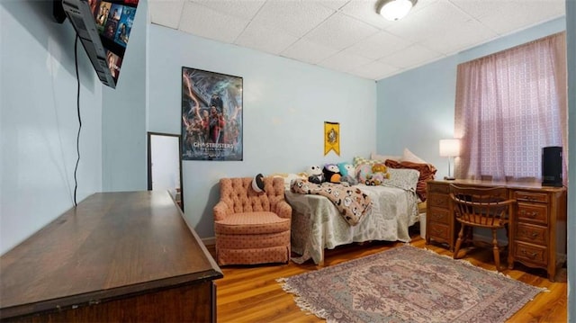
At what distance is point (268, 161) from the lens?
336cm

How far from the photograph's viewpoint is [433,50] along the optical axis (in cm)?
322

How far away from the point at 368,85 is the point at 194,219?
355 cm

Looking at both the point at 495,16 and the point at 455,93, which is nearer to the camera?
the point at 495,16

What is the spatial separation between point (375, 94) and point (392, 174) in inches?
66.6

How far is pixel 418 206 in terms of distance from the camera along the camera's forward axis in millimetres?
3285

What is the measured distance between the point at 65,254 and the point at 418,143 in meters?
4.08

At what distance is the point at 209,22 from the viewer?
2625 mm

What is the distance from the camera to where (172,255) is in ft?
1.85

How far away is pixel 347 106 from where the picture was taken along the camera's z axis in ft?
13.5

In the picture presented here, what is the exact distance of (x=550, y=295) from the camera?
1.83m

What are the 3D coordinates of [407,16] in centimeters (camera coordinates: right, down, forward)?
(120, -146, 247)

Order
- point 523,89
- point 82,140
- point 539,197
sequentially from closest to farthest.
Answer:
1. point 82,140
2. point 539,197
3. point 523,89

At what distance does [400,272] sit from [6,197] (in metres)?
2.49

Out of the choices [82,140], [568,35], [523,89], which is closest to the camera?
[568,35]

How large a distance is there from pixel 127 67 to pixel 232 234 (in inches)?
66.4

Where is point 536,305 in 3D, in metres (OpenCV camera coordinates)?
(1.73, 1.00, 1.71)

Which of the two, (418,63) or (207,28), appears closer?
(207,28)

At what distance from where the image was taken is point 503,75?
2.83m

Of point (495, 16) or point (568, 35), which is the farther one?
point (495, 16)

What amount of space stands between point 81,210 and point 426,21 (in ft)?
10.5

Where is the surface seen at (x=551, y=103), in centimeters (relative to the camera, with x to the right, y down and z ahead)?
(263, -57, 246)

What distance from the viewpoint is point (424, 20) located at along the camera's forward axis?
2.52m
